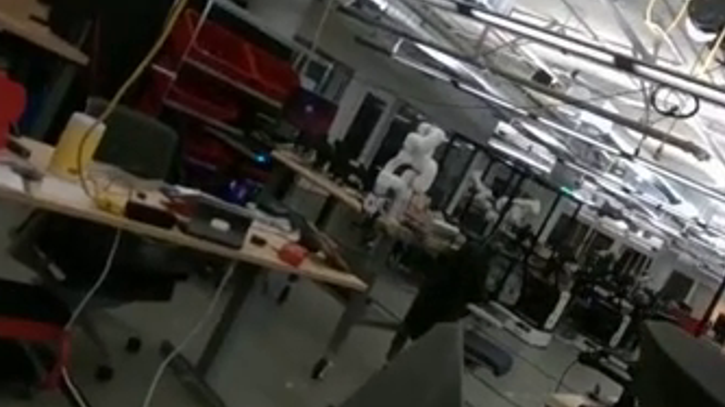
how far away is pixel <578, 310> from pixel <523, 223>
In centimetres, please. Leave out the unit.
77.9
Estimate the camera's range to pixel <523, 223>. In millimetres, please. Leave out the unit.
5227
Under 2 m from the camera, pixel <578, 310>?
no
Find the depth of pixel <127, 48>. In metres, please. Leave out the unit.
5.241
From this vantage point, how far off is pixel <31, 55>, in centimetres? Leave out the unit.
440.2
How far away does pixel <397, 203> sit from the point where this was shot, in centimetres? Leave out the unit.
413.0
